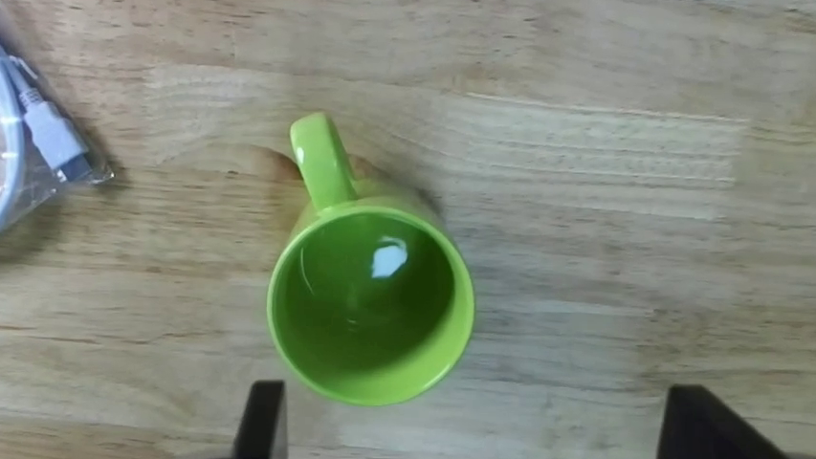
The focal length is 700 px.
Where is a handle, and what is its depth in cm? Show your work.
Location: (323, 163)
Edges: (304, 117), (339, 204)
Apparent span = √((339 − 304)² + (204 − 117)²) = 94 px
Real span ≈ 4.1 cm
Distance = focal length × real span ÷ apparent span = 700 × 4.1 ÷ 94 = 30.5 cm
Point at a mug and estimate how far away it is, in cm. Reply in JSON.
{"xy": [369, 296], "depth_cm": 37.8}
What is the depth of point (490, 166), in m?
0.359
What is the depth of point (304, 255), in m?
0.366
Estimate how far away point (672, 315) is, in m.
0.385
